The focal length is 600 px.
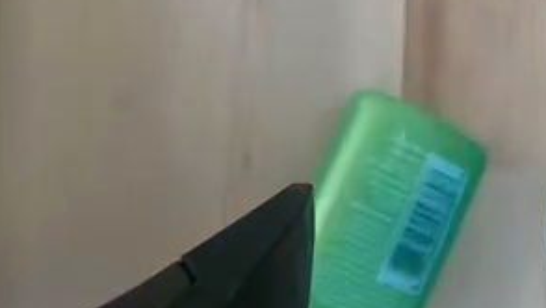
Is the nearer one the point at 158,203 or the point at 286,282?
the point at 286,282

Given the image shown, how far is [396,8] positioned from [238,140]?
5.8 centimetres

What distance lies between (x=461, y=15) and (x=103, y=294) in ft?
0.402

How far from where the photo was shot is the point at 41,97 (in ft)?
0.536

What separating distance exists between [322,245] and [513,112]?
7.2cm

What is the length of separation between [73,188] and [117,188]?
0.011 m

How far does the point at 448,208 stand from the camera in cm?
14.5

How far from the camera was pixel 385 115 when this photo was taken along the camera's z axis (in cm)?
14.3

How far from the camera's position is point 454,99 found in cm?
16.7

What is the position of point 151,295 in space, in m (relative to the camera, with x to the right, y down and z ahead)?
(-0.013, 0.016, 0.071)

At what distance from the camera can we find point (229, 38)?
0.543 feet

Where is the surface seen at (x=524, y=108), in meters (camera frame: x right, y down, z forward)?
(0.074, -0.013, 0.168)

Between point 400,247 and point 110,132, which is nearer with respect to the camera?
point 400,247

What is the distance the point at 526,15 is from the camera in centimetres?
16.9

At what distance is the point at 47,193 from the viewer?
163 mm

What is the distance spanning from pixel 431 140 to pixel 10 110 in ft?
0.346

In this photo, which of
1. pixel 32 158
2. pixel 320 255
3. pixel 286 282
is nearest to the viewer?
pixel 286 282

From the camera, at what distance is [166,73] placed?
0.165 metres

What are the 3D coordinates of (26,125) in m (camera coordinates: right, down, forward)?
(-0.060, -0.008, 0.163)

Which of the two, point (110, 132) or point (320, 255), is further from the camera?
point (110, 132)

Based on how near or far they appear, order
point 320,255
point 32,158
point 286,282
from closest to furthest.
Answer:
point 286,282 < point 320,255 < point 32,158

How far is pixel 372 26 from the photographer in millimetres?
167

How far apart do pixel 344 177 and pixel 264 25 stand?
0.051 meters
